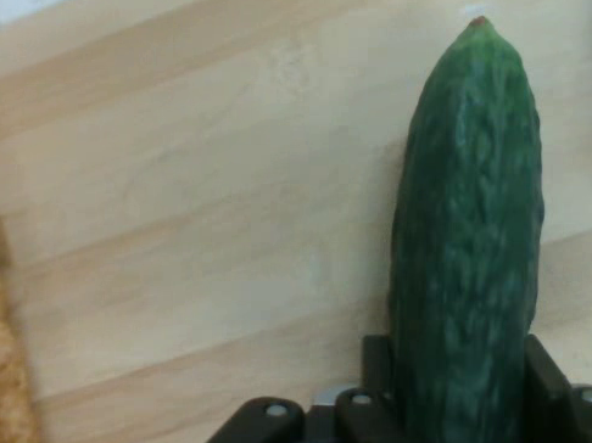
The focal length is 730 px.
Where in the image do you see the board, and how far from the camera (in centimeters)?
(183,217), 25.2 centimeters

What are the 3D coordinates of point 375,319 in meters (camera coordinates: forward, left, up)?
(0.236, -0.026, -0.032)

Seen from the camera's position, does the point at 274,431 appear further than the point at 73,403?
No

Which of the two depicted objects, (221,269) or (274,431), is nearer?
(274,431)

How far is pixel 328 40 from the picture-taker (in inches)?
9.73

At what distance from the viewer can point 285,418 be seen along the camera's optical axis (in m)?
0.13

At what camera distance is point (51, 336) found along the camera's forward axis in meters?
0.26

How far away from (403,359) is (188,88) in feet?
0.45

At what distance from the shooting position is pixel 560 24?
9.18 inches

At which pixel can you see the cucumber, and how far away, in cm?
(469, 265), 15.1 cm

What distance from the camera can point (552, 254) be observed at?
0.745 feet

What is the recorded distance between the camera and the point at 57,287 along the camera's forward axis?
258 mm

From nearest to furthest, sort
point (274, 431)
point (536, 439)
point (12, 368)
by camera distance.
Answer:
1. point (274, 431)
2. point (536, 439)
3. point (12, 368)

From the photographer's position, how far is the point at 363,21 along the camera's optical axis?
24.6 centimetres

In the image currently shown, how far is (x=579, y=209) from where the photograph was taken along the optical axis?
22.7cm

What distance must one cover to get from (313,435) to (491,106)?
0.255ft

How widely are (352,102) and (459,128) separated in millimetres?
91

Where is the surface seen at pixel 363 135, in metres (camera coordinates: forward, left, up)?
(0.242, -0.022, 0.028)

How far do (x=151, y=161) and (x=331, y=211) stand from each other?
6.5 centimetres
